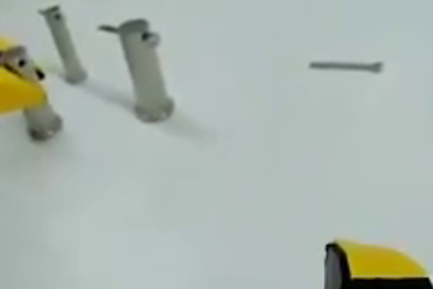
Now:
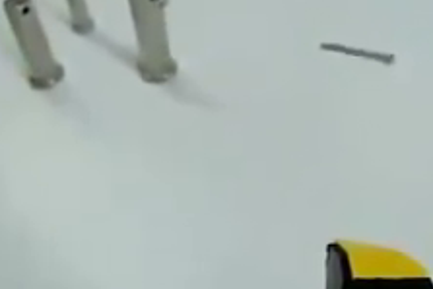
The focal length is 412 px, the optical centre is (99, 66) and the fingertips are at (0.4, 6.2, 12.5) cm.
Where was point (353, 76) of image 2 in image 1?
[341, 90]
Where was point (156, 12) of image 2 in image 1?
[148, 52]
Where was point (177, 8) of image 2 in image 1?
[166, 49]
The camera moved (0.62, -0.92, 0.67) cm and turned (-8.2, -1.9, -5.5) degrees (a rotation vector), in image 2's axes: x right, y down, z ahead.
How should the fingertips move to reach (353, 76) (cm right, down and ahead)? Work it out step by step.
Same point in image 1: (341, 90)
Lens distortion: too large to triangulate
Estimated depth ≈ 22.2 cm
Right of the camera ≈ 15.8 cm
Down from the camera ≈ 0.7 cm
Offset = (right, down, depth) - fingertips = (15.8, 0.7, 22.2) - (0.4, 6.2, 12.5) = (15.4, -5.5, 9.7) cm
If I closed now, would that point be between the fingertips? no
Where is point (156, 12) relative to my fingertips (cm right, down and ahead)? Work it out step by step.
Same point in image 1: (148, 52)
Lens distortion: small
Corrected for the turn = (148, 52) rotated by (8.2, 1.9, 5.5) degrees = (167, -2)
Parallax in y = -2 - 12 = -14 px
Pixels from centre = -2 - 66 = -68 px
Depth = (focal length · move down - pixels from centre · move ahead) / parallax = (412 · (-0.92) - (-68) · 0.67) / (-14) = (-379.04 - (-45.56)) / (-14) = -333.48 / (-14) = 23.8 cm
Right of the camera = (x - centre x) · depth / focal length = (156 - 99) · 23.8 / 412 = 3.3 cm
Down from the camera = (y - centre y) · depth / focal length = (12 - 66) · 23.8 / 412 = -3.1 cm
Offset = (right, down, depth) - fingertips = (3.3, -3.1, 23.8) - (0.4, 6.2, 12.5) = (2.9, -9.3, 11.3) cm
If I closed now, would that point be between the fingertips? no
